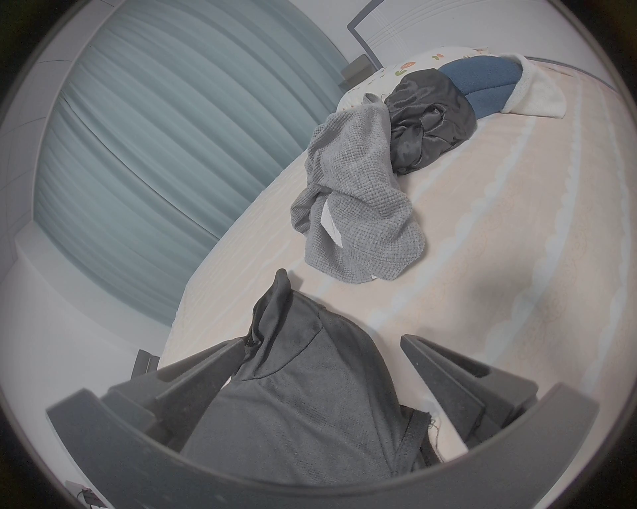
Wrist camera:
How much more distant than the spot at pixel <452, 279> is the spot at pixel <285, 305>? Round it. about 10 centimeters
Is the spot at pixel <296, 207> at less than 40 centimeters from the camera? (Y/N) Y
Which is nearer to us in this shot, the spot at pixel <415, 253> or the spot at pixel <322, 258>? the spot at pixel <415, 253>
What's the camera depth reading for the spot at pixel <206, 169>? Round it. about 103 centimeters
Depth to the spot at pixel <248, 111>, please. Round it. about 91 centimeters
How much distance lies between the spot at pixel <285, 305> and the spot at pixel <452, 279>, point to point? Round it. about 18 centimeters
